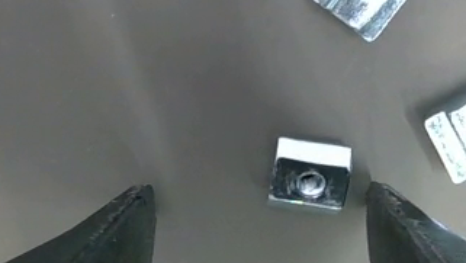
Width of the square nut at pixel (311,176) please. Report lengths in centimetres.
1.9

